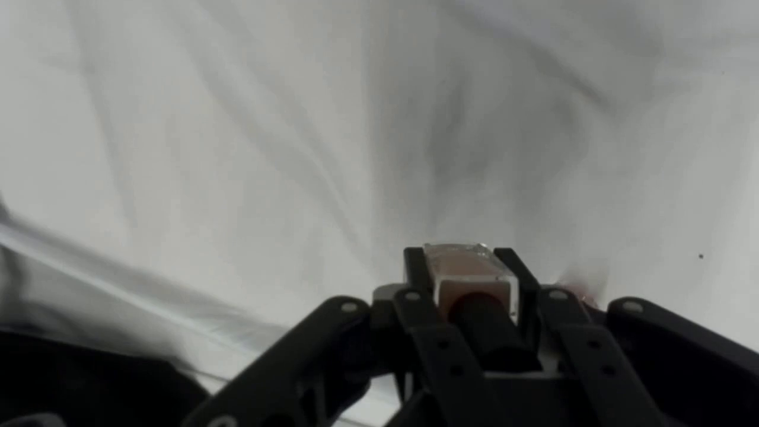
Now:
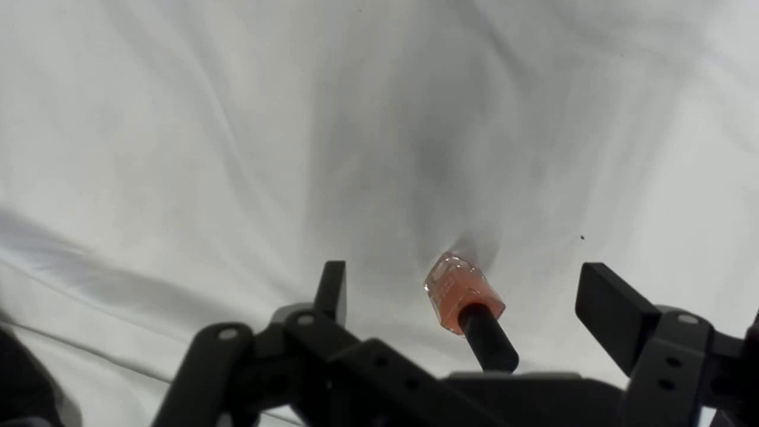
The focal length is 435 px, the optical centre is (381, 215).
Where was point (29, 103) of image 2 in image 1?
[192, 204]
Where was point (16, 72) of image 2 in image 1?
[181, 183]
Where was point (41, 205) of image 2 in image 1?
[207, 280]
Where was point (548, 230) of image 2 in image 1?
[659, 252]
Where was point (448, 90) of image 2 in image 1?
[536, 136]
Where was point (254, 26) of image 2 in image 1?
[355, 114]
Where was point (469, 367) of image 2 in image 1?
hidden
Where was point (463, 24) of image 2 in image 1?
[544, 74]
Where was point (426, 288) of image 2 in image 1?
hidden
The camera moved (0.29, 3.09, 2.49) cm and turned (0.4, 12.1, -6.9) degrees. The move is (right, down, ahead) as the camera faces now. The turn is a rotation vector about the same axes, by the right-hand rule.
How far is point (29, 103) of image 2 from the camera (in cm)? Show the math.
In image 1: (192, 204)
Lens distortion: small
With the camera's turn undone = (192, 204) rotated by (-0.4, -12.1, 6.9) degrees = (73, 174)
Parallax in y = 174 - 103 = 71 px
Pixels from centre = 174 - 215 = -41 px
Depth = (focal length * move down - pixels from centre * move ahead) / parallax = (435 * 3.09 - (-41) * 2.49) / 71 = (1344.15 - (-102.09)) / 71 = 1446.24 / 71 = 20.4 cm
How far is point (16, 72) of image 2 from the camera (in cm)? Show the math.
In image 1: (181, 183)
Lens distortion: small
With the camera's turn undone = (181, 183) rotated by (-0.4, -12.1, 6.9) degrees = (62, 149)
Parallax in y = 149 - 72 = 77 px
Pixels from centre = 149 - 215 = -66 px
Depth = (focal length * move down - pixels from centre * move ahead) / parallax = (435 * 3.09 - (-66) * 2.49) / 77 = (1344.15 - (-164.34)) / 77 = 1508.49 / 77 = 19.6 cm
